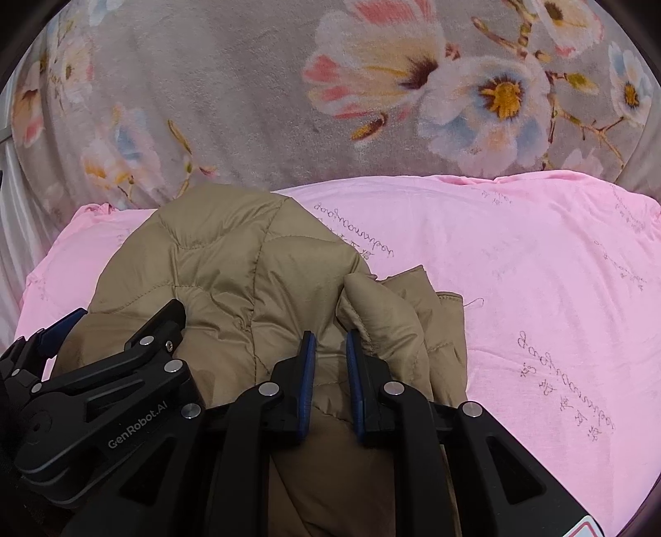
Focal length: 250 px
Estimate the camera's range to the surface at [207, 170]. roughly 35.2 cm
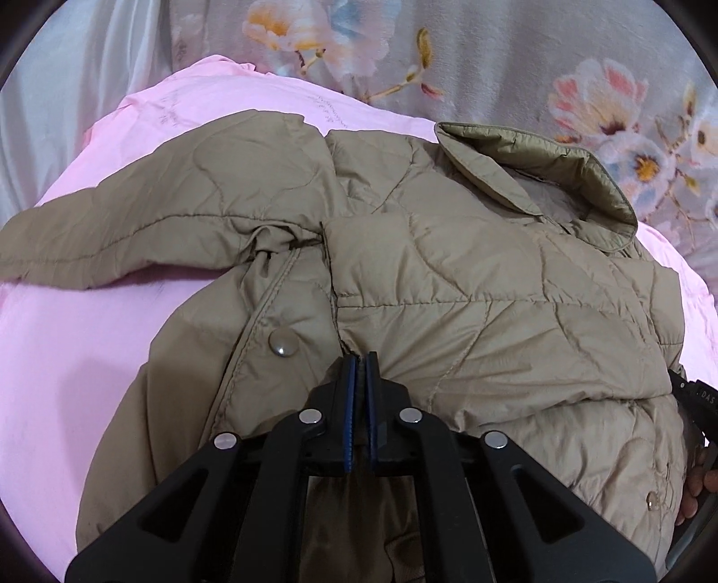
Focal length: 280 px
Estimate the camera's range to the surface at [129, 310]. roughly 11.6 cm
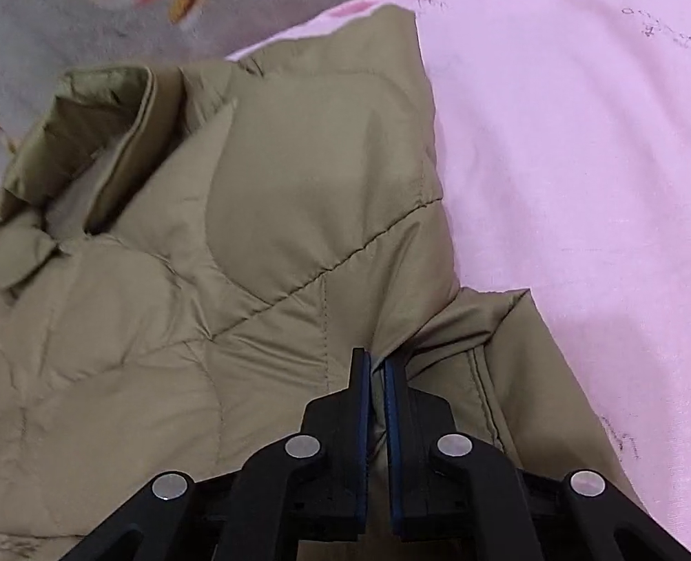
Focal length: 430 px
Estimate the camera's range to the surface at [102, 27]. roughly 29.6 cm
